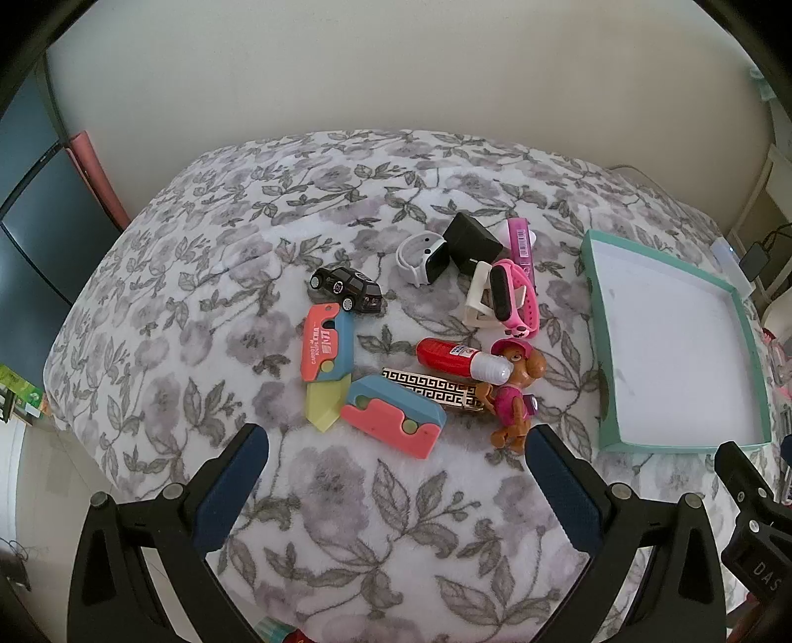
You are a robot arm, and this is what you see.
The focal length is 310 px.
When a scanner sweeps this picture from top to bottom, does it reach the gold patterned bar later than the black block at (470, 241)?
Yes
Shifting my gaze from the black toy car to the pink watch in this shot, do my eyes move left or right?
Right
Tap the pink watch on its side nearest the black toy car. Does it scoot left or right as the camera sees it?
Right
